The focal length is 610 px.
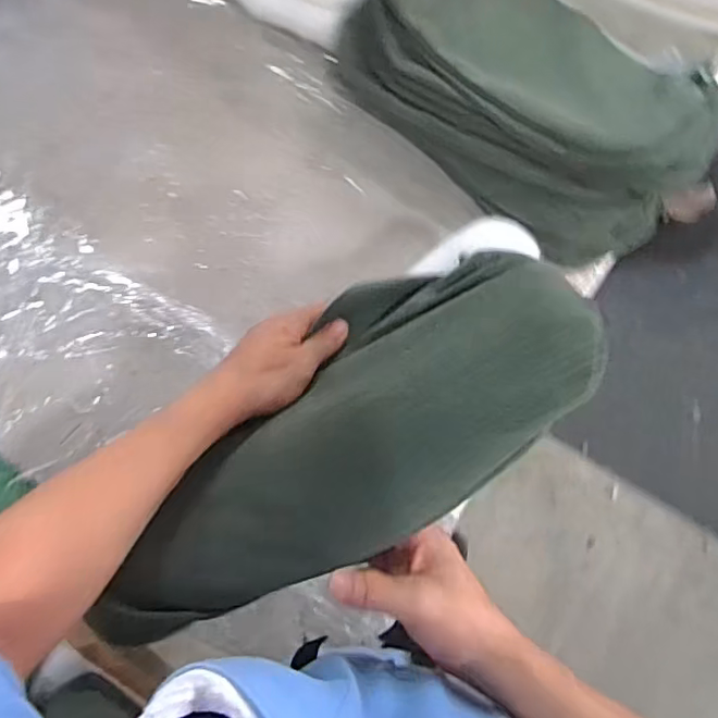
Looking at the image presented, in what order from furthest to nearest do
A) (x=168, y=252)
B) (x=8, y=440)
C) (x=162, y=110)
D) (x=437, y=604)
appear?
1. (x=162, y=110)
2. (x=168, y=252)
3. (x=8, y=440)
4. (x=437, y=604)

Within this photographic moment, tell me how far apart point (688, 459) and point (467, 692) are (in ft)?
4.53

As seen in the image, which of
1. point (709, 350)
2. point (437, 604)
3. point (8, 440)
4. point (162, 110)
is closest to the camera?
point (437, 604)

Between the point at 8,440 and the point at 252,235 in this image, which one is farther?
the point at 252,235

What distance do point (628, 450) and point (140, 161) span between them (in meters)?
1.38

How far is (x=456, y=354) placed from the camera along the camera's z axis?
1.400 feet

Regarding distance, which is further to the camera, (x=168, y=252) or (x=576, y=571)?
(x=576, y=571)

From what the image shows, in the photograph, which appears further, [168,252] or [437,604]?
[168,252]

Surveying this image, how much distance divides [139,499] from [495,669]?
0.886 ft

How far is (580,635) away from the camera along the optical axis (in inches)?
55.80

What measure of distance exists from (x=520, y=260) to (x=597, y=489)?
1168 millimetres

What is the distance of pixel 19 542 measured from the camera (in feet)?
1.23

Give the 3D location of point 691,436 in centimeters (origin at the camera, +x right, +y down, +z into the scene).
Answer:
(84.5, 19.6, 158.8)

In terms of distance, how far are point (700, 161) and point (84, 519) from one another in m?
0.81

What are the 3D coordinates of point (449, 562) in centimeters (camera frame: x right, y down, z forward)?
(6.3, 14.1, 43.2)

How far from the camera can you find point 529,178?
0.78 metres

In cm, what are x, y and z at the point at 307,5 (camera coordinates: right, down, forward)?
(-7.4, -50.1, 85.2)

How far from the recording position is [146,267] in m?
0.79

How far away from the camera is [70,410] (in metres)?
0.72

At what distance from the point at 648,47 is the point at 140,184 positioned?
2.813ft

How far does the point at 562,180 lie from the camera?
753 mm

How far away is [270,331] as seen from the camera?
1.717 ft

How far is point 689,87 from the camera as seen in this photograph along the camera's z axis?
2.620ft
